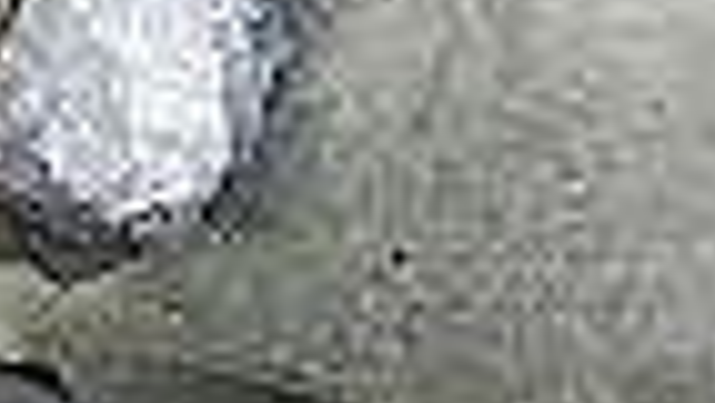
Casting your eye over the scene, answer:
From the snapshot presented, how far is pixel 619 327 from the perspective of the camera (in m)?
0.444

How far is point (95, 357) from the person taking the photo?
2.218 feet

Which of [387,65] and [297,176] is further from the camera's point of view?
[297,176]

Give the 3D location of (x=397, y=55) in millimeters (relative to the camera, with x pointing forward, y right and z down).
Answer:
(467, 19, -75)

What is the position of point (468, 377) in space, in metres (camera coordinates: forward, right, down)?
(0.496, 0.056, 0.092)

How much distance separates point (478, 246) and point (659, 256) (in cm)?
8.5

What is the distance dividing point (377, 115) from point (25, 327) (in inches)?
15.74

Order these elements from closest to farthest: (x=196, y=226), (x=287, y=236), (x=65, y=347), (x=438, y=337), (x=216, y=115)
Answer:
(x=216, y=115) → (x=438, y=337) → (x=287, y=236) → (x=196, y=226) → (x=65, y=347)

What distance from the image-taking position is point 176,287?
606 millimetres

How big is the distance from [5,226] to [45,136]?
0.058 meters

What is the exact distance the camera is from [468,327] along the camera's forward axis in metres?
0.488

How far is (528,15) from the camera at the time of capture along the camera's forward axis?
0.427m

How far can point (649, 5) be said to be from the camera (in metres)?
0.400

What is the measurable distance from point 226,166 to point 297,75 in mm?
75

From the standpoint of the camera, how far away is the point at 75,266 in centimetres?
48.5

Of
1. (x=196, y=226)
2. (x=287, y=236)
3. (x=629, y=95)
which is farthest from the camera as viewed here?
(x=196, y=226)

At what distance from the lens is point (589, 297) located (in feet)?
1.470

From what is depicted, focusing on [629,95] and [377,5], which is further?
[377,5]

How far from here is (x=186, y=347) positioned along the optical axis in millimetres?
615

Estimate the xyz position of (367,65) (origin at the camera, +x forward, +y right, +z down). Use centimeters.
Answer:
(47.8, 0.4, -7.1)

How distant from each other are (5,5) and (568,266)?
28.9 centimetres

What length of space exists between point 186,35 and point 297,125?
4.03 inches

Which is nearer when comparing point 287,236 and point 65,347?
point 287,236
